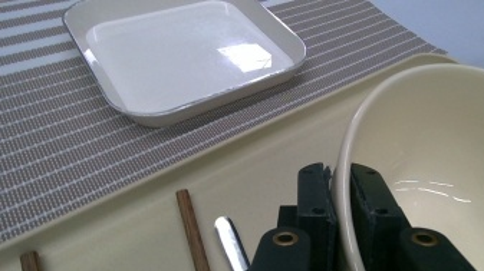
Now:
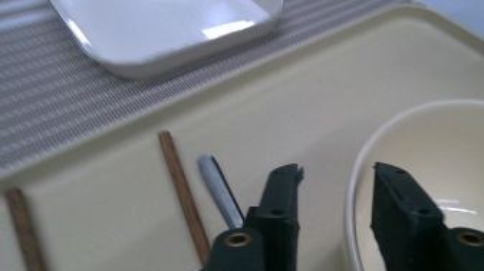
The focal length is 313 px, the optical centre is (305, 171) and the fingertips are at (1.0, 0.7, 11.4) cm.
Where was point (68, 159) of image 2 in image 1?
[85, 220]
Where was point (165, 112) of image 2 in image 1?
[184, 168]
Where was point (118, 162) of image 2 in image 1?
[135, 222]
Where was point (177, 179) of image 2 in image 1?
[193, 245]
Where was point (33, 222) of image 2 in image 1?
out of view
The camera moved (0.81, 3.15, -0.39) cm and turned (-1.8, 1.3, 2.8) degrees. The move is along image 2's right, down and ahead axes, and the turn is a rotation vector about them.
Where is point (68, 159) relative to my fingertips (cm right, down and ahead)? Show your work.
Same point in image 1: (85, 220)
Lens distortion: small
Corrected for the turn = (85, 220) rotated by (1.8, -1.3, -2.8) degrees = (78, 222)
Parallax in y = 222 - 159 = 63 px
Pixels from centre = 222 - 171 = 51 px
Depth = (focal length * move down - pixels from centre * move ahead) / parallax = (313 * 3.15 - 51 * (-0.39)) / 63 = (985.95 - (-19.89)) / 63 = 1005.84 / 63 = 16.0 cm
Right of the camera: about -12.3 cm
Down from the camera: about -0.6 cm
Offset = (right, down, depth) - fingertips = (-12.3, -0.6, 16.0) - (1.0, 0.7, 11.4) = (-13.3, -1.3, 4.6) cm
Would the fingertips close on that exact spot? no
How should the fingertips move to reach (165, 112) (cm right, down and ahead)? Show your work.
Same point in image 1: (184, 168)
Lens distortion: small
Corrected for the turn = (184, 168) rotated by (1.8, -1.3, -2.8) degrees = (175, 164)
Parallax in y = 164 - 112 = 52 px
Pixels from centre = 164 - 171 = -7 px
Depth = (focal length * move down - pixels from centre * move ahead) / parallax = (313 * 3.15 - (-7) * (-0.39)) / 52 = (985.95 - 2.73) / 52 = 983.22 / 52 = 18.9 cm
Right of the camera = (x - centre x) * depth / focal length = (165 - 305) * 18.9 / 313 = -8.5 cm
Down from the camera = (y - centre y) * depth / focal length = (112 - 171) * 18.9 / 313 = -3.6 cm
Offset = (right, down, depth) - fingertips = (-8.5, -3.6, 18.9) - (1.0, 0.7, 11.4) = (-9.5, -4.3, 7.5) cm
Would the fingertips close on that exact spot? no
